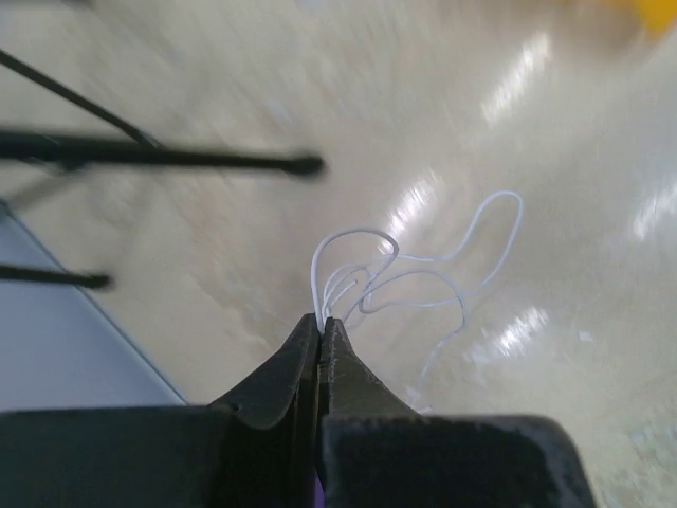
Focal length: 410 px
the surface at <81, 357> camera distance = 421 mm
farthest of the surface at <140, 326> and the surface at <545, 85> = the surface at <140, 326>
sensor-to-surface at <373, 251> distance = 287 mm
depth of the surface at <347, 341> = 118 mm
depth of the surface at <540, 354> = 259 mm
